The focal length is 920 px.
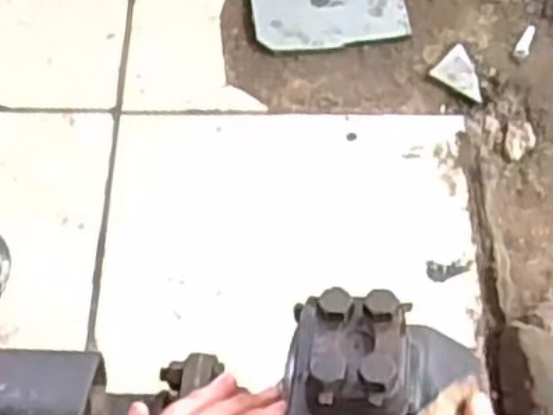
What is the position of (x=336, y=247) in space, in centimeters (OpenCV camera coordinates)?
(6.3, 4.2, 96.6)

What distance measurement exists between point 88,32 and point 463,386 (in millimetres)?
771

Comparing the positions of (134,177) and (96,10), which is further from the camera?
(96,10)

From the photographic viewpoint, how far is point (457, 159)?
3.319 ft

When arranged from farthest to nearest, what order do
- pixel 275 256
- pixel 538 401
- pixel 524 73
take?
pixel 524 73 → pixel 275 256 → pixel 538 401

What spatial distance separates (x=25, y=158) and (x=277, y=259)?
0.303 meters

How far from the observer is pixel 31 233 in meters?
0.967

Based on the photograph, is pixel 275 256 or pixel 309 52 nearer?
pixel 275 256

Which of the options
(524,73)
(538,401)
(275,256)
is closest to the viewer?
(538,401)

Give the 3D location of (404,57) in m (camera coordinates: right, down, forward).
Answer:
(0.153, -0.178, 1.095)

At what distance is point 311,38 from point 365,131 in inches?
5.69

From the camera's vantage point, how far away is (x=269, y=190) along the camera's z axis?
100.6 cm

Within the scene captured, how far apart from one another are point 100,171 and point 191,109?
0.422ft

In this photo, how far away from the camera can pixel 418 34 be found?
3.636 ft

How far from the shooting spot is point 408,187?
1.000 meters

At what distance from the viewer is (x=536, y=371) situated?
862 mm

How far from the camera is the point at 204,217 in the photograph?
990mm

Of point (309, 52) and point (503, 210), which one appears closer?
point (503, 210)

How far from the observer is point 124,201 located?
0.996 metres

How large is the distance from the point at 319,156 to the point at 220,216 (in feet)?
0.432

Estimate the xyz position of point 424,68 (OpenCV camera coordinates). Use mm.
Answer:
(175, -164, 1087)

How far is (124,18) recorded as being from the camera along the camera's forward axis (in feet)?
3.688

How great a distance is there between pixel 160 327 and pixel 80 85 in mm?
329
